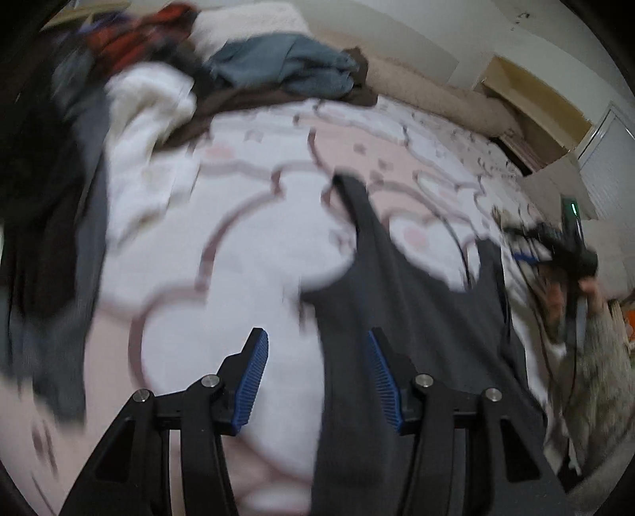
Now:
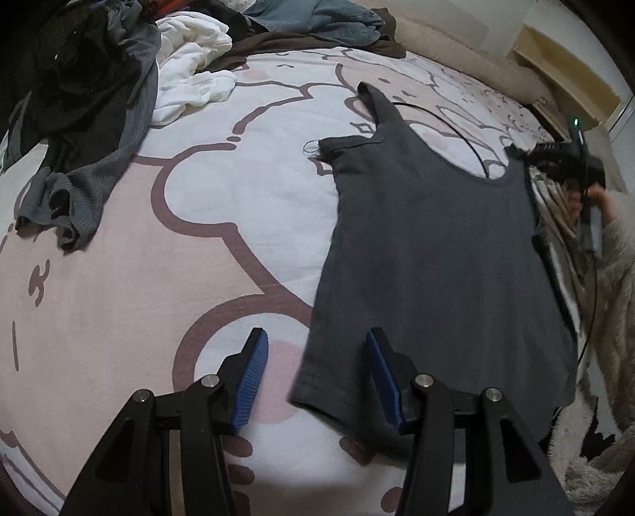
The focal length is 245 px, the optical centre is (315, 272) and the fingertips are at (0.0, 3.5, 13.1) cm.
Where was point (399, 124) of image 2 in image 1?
[379, 234]
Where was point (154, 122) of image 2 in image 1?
[109, 247]
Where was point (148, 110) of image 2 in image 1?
[100, 232]
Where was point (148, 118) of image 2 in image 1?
[102, 243]
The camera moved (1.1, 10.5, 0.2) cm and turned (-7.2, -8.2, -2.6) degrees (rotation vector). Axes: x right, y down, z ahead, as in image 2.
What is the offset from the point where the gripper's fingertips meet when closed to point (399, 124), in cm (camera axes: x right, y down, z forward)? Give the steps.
Match in image 1: (379, 234)
Lens distortion: too large to triangulate
Estimated depth ≈ 23.0 cm
Right of the camera ≈ 9.6 cm
Down from the camera ≈ -16.9 cm
From the fingertips = (right, down, depth) - fingertips = (9.6, -16.9, 23.0) - (0.0, 3.5, 13.1) = (9.6, -20.4, 9.9) cm
If I closed now, would that point be between the fingertips? no
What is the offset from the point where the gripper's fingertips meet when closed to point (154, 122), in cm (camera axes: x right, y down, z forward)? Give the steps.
Match in image 1: (109, 247)
Lens distortion: too large to triangulate
Estimated depth ≈ 17.9 cm
Right of the camera ≈ -17.0 cm
Down from the camera ≈ -15.7 cm
From the fingertips = (right, down, depth) - fingertips = (-17.0, -15.7, 17.9) - (0.0, 3.5, 13.1) = (-17.0, -19.2, 4.8) cm
If I closed now, would that point be between the fingertips? no
